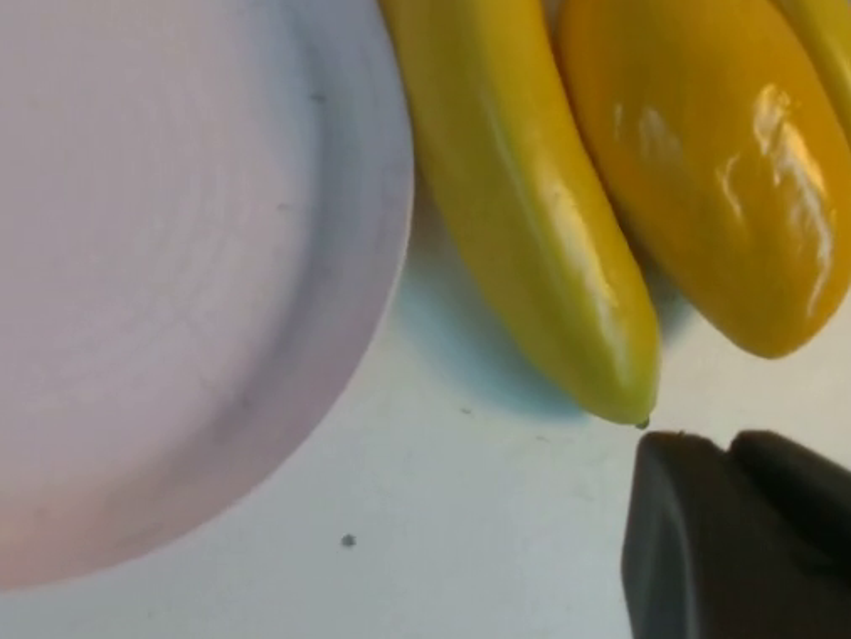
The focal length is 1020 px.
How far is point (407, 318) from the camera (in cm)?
27.0
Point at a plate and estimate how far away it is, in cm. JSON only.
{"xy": [106, 177], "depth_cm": 24.6}
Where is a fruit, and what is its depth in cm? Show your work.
Pixel: (708, 121)
Edge pixels: (610, 191), (823, 90)
Apparent size = sqrt((823 - 610)^2 + (191 - 90)^2) = 236 px
Real size ≈ 5.7 cm
Depth = focal length * real size / apparent size = 1020 * 5.7 / 236 = 24.6 cm
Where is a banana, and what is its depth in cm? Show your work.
Pixel: (507, 165)
Edge pixels: (424, 176), (577, 135)
Apparent size = sqrt((577 - 424)^2 + (176 - 135)^2) = 158 px
Real size ≈ 3.8 cm
Depth = focal length * real size / apparent size = 1020 * 3.8 / 158 = 24.5 cm
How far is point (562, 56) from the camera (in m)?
0.263
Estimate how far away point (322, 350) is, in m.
0.249
